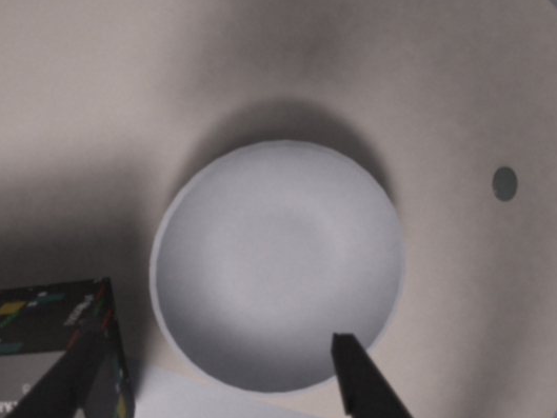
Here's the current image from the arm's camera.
<question>Give the straight-line distance between the coin and the tool tip. (in centimeters) Use a full sentence.</question>
<answer>The gap between the jaw tips and the coin is about 24.2 cm.</answer>
<question>in my own camera frame should I move up or down so I'm pointing straight at point (x=535, y=10)
Use a full sentence.</question>
<answer>In image space, the end effector points at point (x=535, y=10) after moving up.</answer>
<question>vertical distance from gripper axis to point (x=171, y=96) (tool frame) in centimeters? Use a full sentence.</question>
<answer>In the eye-in-hand camera, the up/down gap between the gripper's aim and point (x=171, y=96) is 5.4 cm up.</answer>
